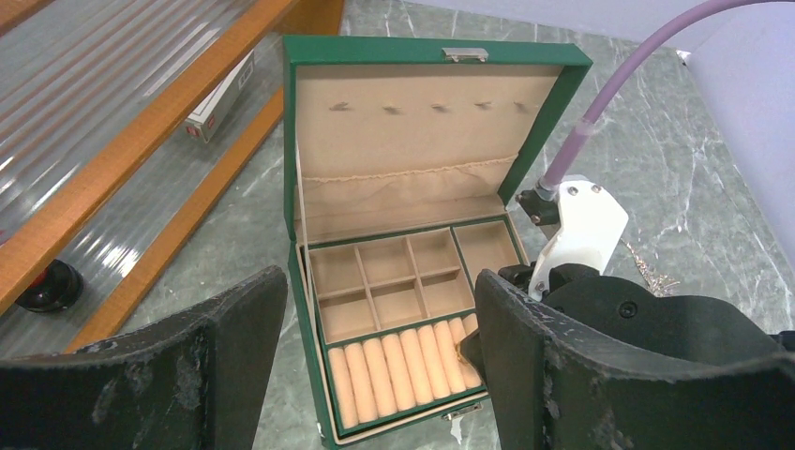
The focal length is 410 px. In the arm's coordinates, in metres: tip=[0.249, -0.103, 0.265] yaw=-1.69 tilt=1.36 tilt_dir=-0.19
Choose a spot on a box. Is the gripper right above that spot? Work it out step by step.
Box: pixel (421, 116)
Spot straight below the gripper: (315, 356)
Offset right in the picture ≈ 0.053 m
Offset up in the picture ≈ 0.168 m
Picture right, in the arm's axes = (cos(yaw), sin(yaw)) = (cos(-1.69), sin(-1.69)) = (-0.119, -0.993)
Picture up, in the arm's axes = (-sin(yaw), cos(yaw)) = (0.993, -0.119)
Move = offset right · picture right + offset up · picture up = 0.053 · (-0.119, -0.993) + 0.168 · (0.993, -0.119) = (0.161, -0.073) m
Target = tip + move = (0.249, -0.103) + (0.161, -0.073) = (0.410, -0.176) m
Distance to move = √(0.161² + (-0.073)²) = 0.177 m
Lined up (within 0.02 m)? 0.177 ≥ 0.02, so no
